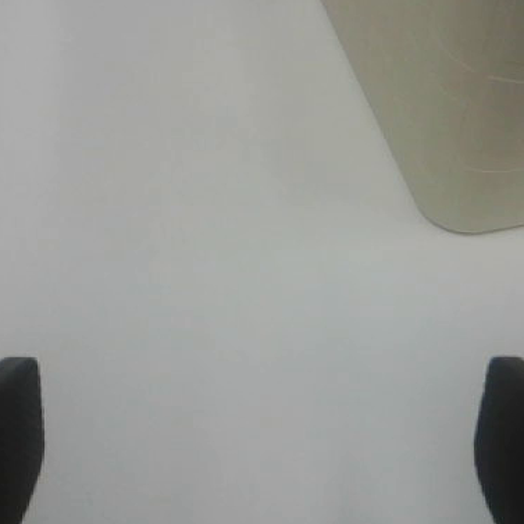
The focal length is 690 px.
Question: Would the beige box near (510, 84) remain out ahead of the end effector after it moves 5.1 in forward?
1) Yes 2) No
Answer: 1

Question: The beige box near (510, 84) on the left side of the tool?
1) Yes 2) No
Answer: 2

